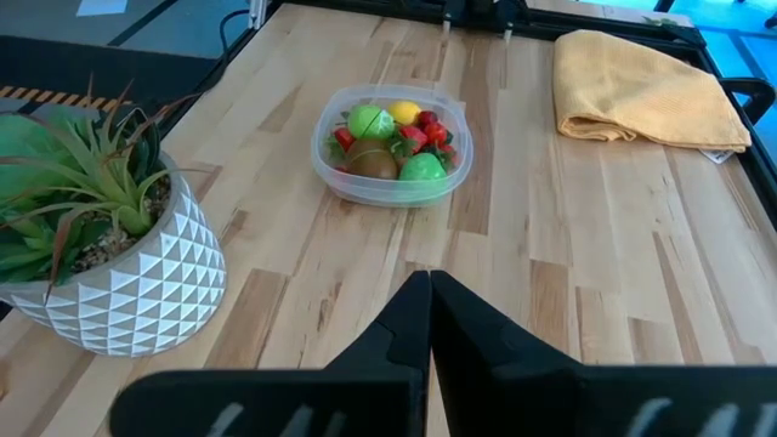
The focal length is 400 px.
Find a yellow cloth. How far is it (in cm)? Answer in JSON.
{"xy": [629, 92], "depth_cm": 52.3}
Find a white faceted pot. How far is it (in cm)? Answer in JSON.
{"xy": [134, 305], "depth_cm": 25.6}
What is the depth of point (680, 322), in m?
0.36
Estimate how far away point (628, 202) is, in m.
0.45
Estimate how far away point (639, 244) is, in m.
0.41
